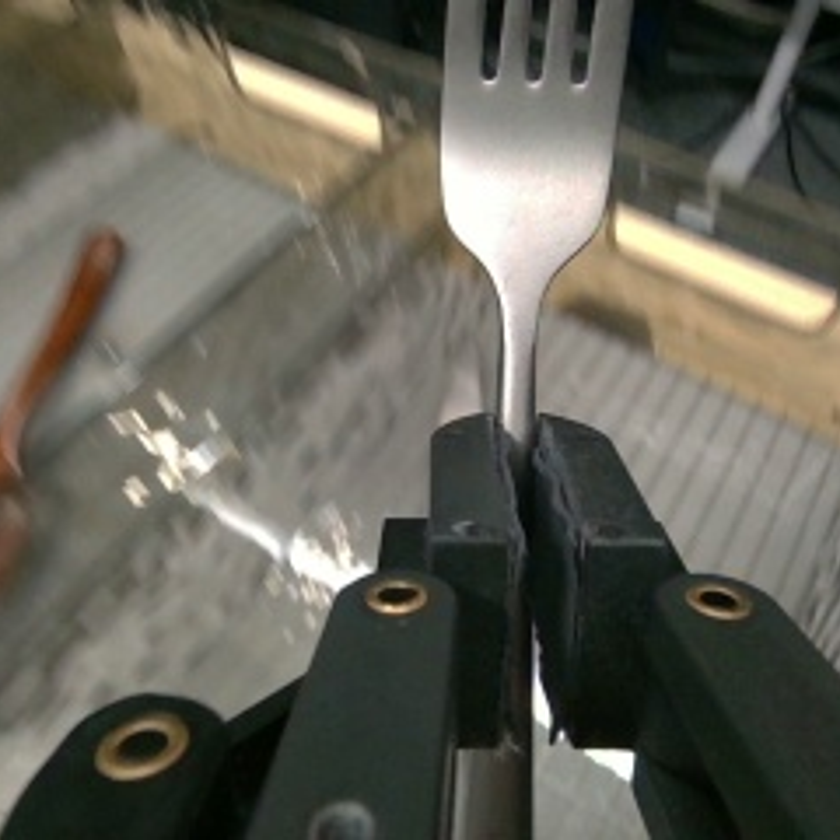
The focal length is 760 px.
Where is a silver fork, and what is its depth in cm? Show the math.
Position in the image: (526, 131)
Endpoints: (446, 212), (592, 227)
Apparent size = √((592 - 446)² + (227 - 212)²) = 147 px
Real size ≈ 2.4 cm
Depth = focal length · real size / apparent size = 760 · 2.4 / 147 = 12.4 cm
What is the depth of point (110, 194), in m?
0.35
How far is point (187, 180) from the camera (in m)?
0.35
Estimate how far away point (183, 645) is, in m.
0.23
